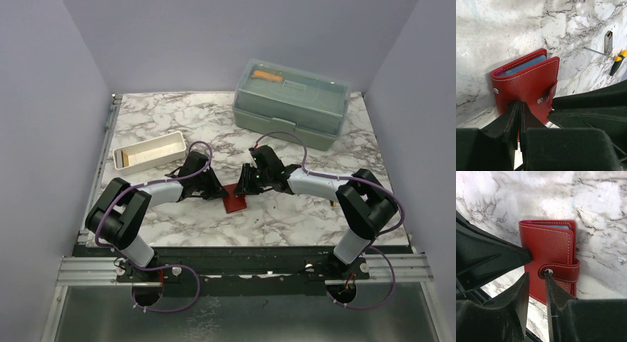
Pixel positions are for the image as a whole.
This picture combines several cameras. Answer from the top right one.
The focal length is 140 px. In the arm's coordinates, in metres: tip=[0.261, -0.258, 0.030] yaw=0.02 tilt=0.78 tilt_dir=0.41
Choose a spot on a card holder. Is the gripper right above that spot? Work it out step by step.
Card holder: at (526, 81)
Where the gripper would land: (509, 97)
Error right in the picture ≈ 0.009 m
Error up in the picture ≈ 0.026 m
Picture right, in the arm's axes = (cos(yaw), sin(yaw)) = (cos(0.02), sin(0.02)) = (1.000, 0.020)
Picture up, in the arm's axes = (-sin(yaw), cos(yaw)) = (-0.020, 1.000)
Move = error right * picture right + error up * picture up = 0.009 * (1.000, 0.020) + 0.026 * (-0.020, 1.000) = (0.008, 0.026) m
New position = tip + move = (0.261, -0.258) + (0.008, 0.026) = (0.269, -0.232) m
Distance to move = sqrt(0.008^2 + 0.026^2) = 0.027 m
Lined up (within 0.02 m)? 0.027 >= 0.02, so no
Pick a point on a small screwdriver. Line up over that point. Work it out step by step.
Small screwdriver: at (617, 61)
Where the gripper would land: (509, 97)
Error right in the picture ≈ 0.369 m
Error up in the picture ≈ -0.064 m (as if seen from straight overhead; perspective puts the point's pixel above the landing spot)
Picture right, in the arm's axes = (cos(yaw), sin(yaw)) = (cos(0.02), sin(0.02)) = (1.000, 0.020)
Picture up, in the arm's axes = (-sin(yaw), cos(yaw)) = (-0.020, 1.000)
Move = error right * picture right + error up * picture up = 0.369 * (1.000, 0.020) + (-0.064) * (-0.020, 1.000) = (0.370, -0.057) m
New position = tip + move = (0.261, -0.258) + (0.370, -0.057) = (0.631, -0.315) m
Distance to move = sqrt(0.370^2 + (-0.057)^2) = 0.374 m
Lined up before the move (within 0.02 m)? 0.374 >= 0.02, so no
